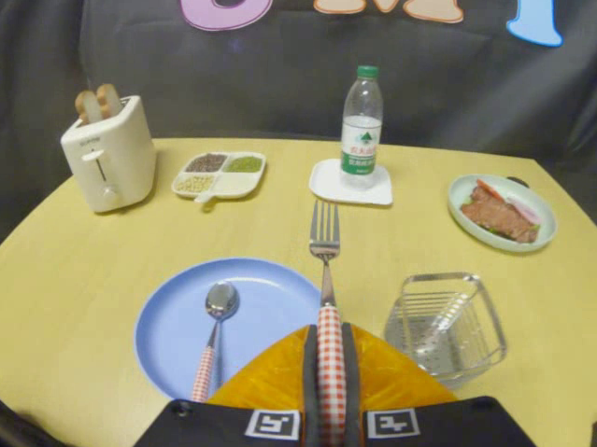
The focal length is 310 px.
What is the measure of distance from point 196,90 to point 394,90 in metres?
0.497

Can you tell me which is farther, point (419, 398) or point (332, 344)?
point (332, 344)

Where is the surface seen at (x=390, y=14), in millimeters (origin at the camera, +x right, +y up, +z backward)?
(183, 522, -493)

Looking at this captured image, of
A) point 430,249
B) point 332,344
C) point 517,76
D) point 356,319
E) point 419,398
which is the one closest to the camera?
point 419,398

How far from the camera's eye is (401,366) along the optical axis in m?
0.100

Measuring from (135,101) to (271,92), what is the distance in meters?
0.330

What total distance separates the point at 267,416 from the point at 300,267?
0.303 meters

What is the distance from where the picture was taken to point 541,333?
0.249 m

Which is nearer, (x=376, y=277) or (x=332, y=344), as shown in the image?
(x=332, y=344)

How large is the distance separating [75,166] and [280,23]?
0.542 metres

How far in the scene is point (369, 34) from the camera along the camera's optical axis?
53.7 cm

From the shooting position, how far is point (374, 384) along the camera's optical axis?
0.290 ft

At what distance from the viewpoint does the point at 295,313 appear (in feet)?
1.011

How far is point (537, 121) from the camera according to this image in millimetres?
562

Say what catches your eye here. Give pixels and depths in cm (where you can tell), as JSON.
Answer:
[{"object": "spoon", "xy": [216, 327], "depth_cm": 29.1}, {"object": "blue plate", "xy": [177, 345], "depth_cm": 27.4}, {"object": "wire cutlery holder", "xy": [447, 327]}, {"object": "table", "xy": [58, 307]}, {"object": "fork", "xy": [326, 271]}]

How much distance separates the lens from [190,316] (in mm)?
304

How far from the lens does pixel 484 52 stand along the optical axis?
49.9 centimetres

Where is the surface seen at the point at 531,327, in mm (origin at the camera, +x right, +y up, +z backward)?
(264, -146, -260)
